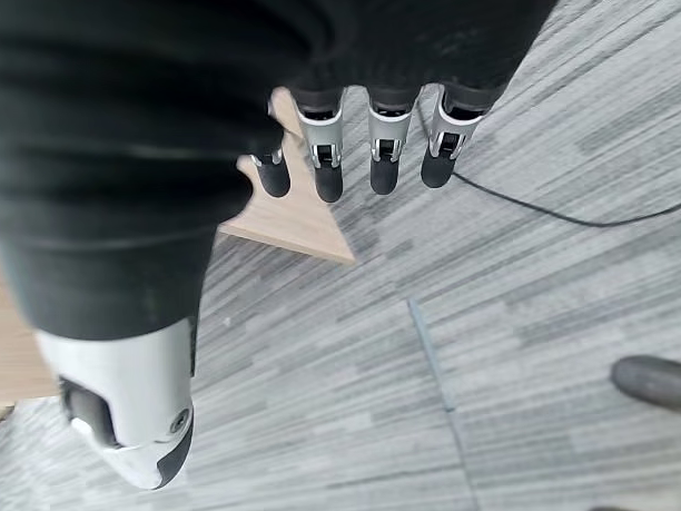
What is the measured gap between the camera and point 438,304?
0.695 m

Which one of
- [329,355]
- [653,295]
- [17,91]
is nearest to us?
[17,91]

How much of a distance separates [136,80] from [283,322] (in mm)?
926

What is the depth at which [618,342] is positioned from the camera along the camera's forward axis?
536 mm

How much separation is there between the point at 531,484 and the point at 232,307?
848 mm

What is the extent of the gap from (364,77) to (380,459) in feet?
2.597

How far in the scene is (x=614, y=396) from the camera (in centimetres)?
53.0

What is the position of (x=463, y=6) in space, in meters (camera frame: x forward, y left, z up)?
(0.064, -0.021, 0.043)

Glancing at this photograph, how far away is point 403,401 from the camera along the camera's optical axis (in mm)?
710

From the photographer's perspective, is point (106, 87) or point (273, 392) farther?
point (273, 392)

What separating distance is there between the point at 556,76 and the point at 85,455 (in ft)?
7.295

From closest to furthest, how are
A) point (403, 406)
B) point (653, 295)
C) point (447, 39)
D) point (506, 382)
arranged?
point (447, 39) < point (653, 295) < point (506, 382) < point (403, 406)

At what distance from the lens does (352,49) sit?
7.1 centimetres

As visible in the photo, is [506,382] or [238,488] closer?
[506,382]

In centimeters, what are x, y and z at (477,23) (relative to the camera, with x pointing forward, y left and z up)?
(6.8, -2.5, 4.2)

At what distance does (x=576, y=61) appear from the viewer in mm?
617

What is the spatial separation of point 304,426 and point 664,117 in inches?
34.91

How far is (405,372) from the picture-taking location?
715mm

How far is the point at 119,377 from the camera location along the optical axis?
53 mm

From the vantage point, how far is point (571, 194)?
0.594 m

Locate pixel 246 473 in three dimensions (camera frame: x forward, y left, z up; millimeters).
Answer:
(935, 260, -604)

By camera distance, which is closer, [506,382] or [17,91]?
[17,91]

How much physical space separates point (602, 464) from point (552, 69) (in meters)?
0.638
